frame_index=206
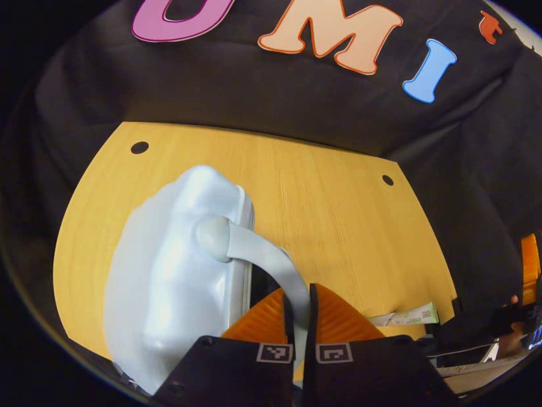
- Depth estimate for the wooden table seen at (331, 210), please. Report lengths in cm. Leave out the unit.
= 53.4
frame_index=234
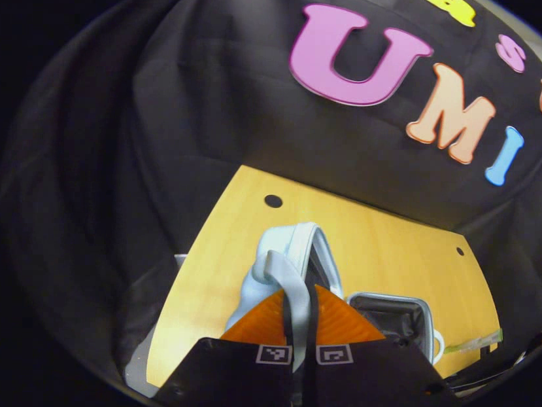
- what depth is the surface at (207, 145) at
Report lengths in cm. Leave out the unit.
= 63.7
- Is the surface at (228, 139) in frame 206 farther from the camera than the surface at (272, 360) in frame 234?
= Yes.
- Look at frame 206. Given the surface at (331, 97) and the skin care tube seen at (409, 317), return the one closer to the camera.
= skin care tube seen at (409, 317)
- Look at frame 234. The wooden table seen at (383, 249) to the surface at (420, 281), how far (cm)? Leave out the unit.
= 16.6
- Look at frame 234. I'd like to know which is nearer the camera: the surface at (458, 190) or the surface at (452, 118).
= surface at (452, 118)
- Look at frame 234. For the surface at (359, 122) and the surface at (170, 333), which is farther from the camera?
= surface at (359, 122)
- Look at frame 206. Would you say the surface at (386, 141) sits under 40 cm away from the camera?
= No.
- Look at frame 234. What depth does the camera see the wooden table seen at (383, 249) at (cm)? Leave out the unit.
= 53.4
